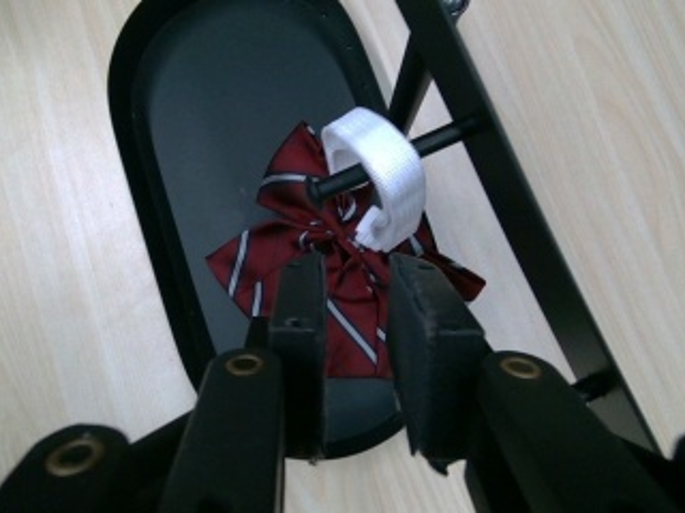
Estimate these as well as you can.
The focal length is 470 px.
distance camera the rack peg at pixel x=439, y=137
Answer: Measured from the camera, the rack peg at pixel x=439, y=137 is 108 millimetres away.
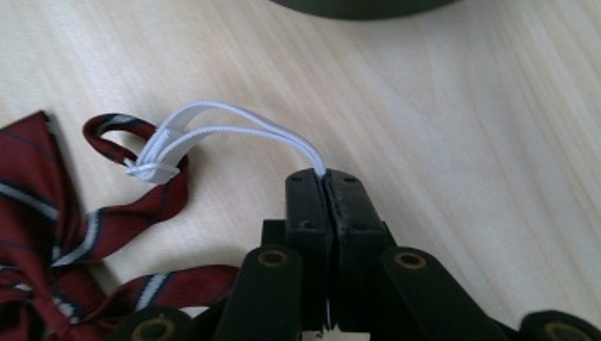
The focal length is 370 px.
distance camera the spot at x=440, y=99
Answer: Measured from the camera, the spot at x=440, y=99 is 130 millimetres away.
